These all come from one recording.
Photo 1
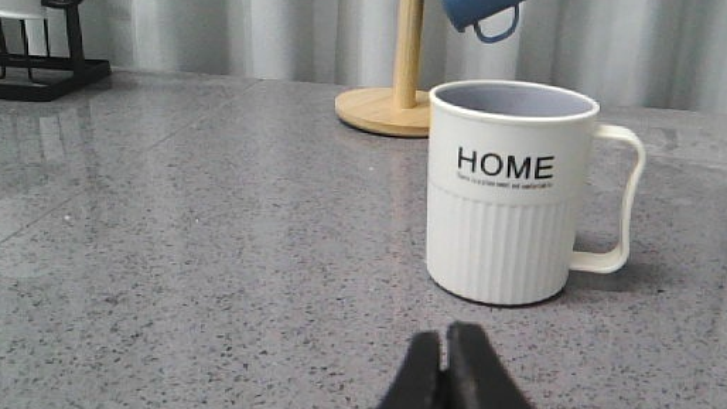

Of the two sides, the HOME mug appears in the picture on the right.
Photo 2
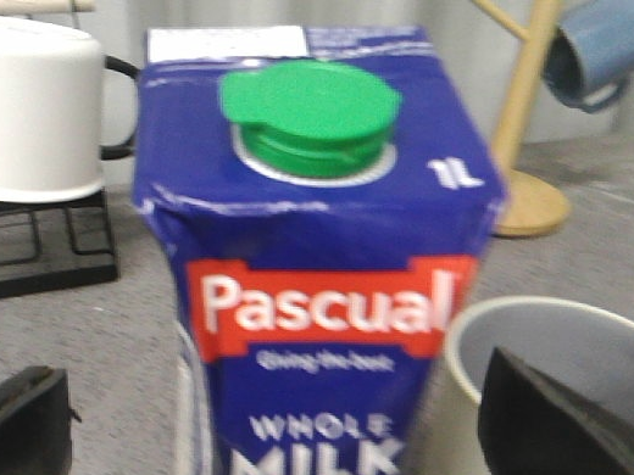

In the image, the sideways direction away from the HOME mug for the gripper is right.
